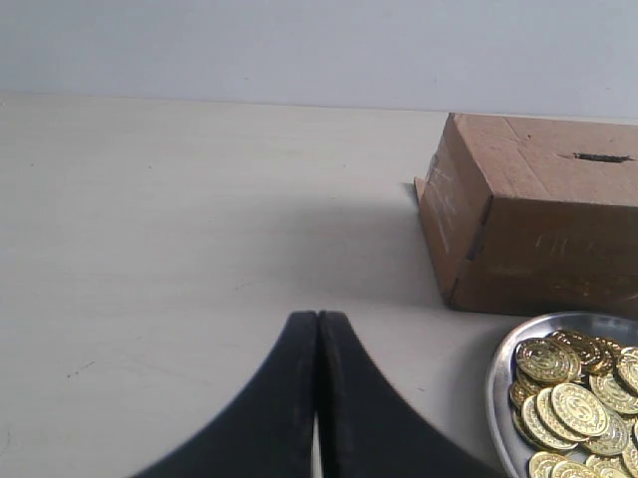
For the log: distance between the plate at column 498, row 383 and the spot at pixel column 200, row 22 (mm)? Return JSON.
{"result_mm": 511}
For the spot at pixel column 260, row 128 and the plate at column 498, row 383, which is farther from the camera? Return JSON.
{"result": "spot at pixel column 260, row 128"}
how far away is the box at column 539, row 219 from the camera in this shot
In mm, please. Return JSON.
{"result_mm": 319}
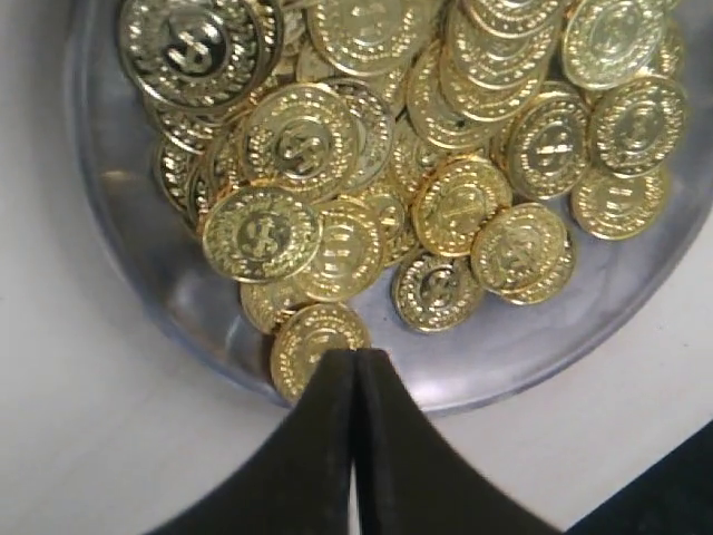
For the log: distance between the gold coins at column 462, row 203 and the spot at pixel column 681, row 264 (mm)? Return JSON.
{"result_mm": 103}
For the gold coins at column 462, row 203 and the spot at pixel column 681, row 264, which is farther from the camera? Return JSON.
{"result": "spot at pixel column 681, row 264"}
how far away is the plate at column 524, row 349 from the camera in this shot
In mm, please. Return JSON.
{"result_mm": 205}
